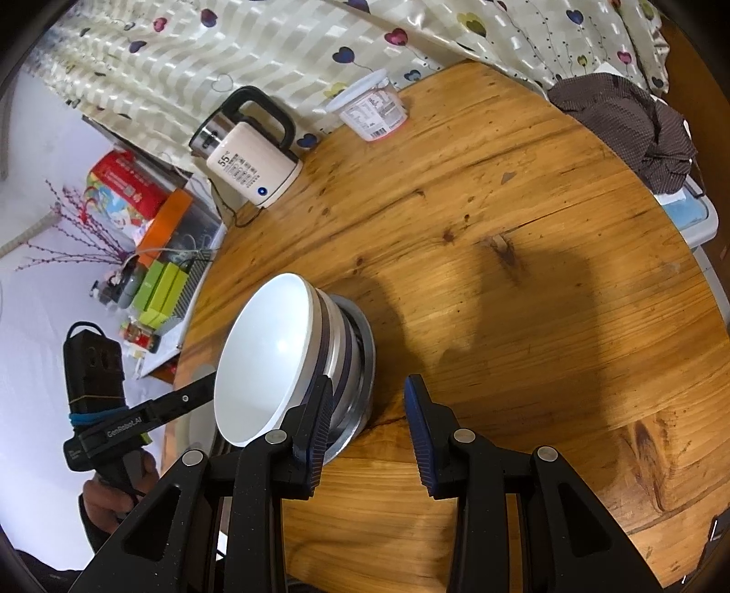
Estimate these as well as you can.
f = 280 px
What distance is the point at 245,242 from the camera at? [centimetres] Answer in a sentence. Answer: The point at 245,242 sits 53.3 centimetres from the camera.
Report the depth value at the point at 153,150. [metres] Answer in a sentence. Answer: Relative to the camera, the point at 153,150 sits at a depth of 0.489 metres.
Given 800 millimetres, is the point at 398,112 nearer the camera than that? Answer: yes
